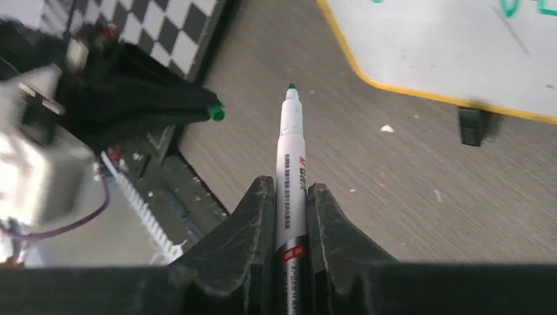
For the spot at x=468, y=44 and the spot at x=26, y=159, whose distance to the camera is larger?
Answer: spot at x=468, y=44
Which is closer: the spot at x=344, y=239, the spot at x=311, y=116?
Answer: spot at x=344, y=239
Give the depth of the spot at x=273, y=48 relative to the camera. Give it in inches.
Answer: 16.8
